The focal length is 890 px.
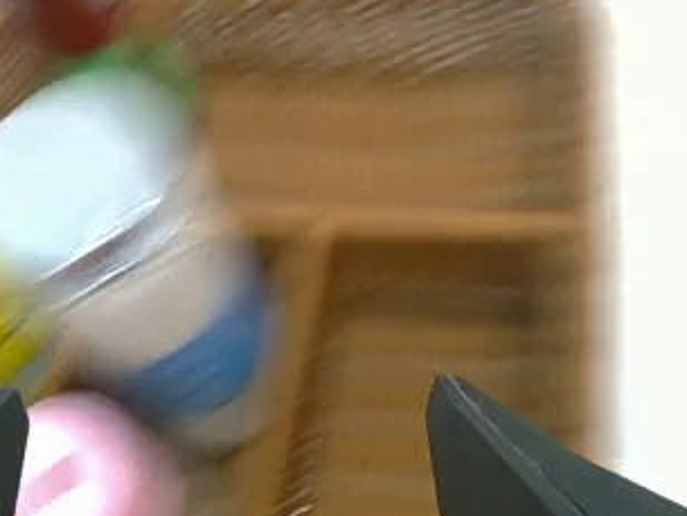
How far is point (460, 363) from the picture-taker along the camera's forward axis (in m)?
0.340

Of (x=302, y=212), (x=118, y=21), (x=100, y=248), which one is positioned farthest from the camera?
(x=302, y=212)

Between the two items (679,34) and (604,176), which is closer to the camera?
(604,176)

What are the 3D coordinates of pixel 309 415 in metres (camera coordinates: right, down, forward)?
(-0.013, 0.059, 0.331)

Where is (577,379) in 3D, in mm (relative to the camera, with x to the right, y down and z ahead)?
(70, 37, 273)

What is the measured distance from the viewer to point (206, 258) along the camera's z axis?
10.19 inches

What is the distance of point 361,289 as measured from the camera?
1.156 ft

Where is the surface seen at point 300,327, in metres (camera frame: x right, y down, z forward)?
(-0.015, 0.025, 0.311)

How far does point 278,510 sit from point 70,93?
0.498 ft

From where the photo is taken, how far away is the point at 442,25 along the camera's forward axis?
1.264ft

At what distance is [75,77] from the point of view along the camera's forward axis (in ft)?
1.137

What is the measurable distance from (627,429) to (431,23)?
0.183m

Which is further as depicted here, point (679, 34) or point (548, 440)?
point (679, 34)

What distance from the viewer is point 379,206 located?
1.257 ft

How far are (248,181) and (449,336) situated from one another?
12.0cm

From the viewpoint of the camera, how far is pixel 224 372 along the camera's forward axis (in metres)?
0.289

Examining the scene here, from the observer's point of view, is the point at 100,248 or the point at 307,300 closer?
the point at 100,248

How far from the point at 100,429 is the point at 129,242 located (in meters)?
0.053

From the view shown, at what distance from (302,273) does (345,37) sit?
0.133 meters

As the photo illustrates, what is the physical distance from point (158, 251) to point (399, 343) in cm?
14.0

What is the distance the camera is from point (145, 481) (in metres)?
0.241

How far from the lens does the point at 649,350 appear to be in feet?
1.110

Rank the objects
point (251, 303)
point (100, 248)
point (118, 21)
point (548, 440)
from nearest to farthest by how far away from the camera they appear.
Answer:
point (548, 440) → point (100, 248) → point (251, 303) → point (118, 21)
